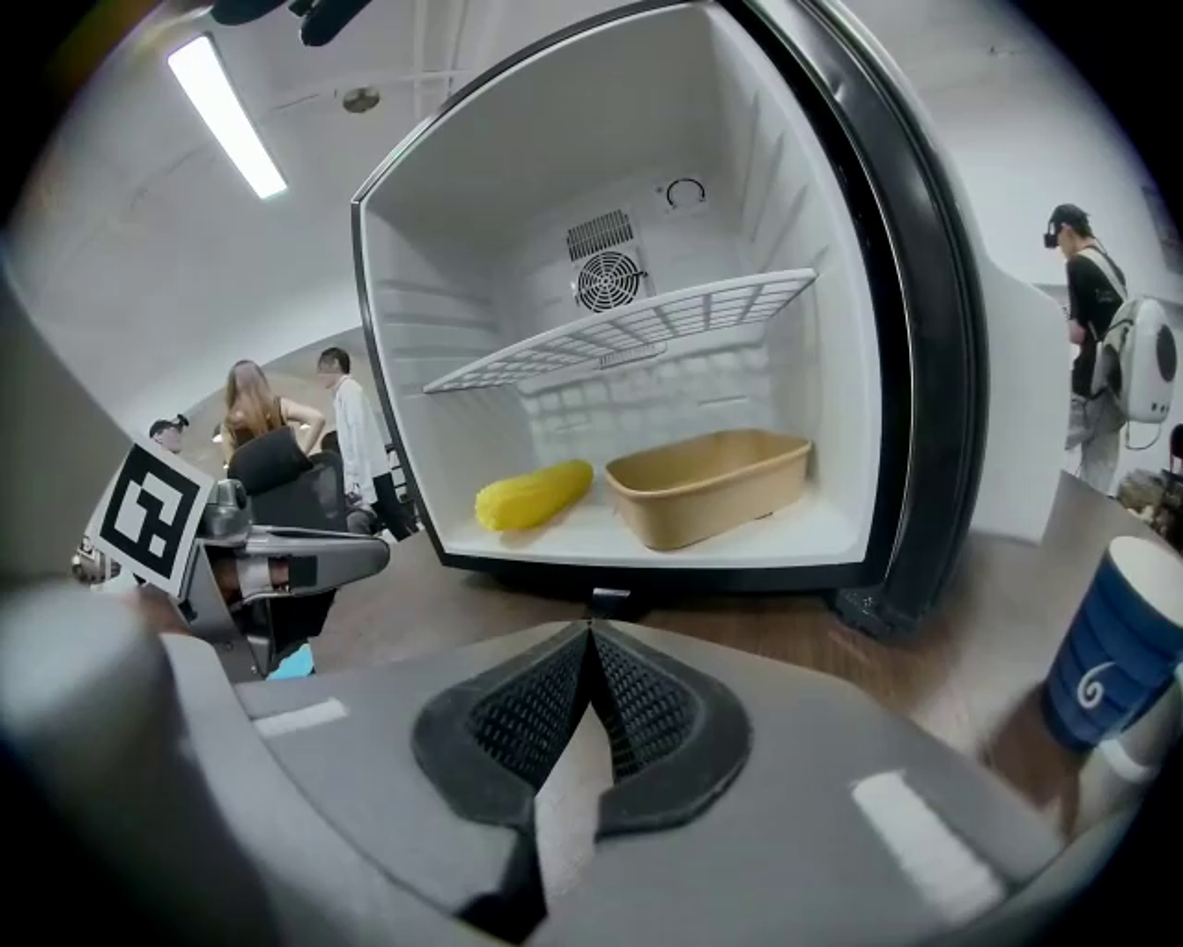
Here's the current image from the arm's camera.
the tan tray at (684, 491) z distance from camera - 7 in
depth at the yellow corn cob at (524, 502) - 10 in
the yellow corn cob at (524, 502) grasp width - 2 in
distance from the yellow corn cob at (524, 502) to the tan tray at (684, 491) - 6 in
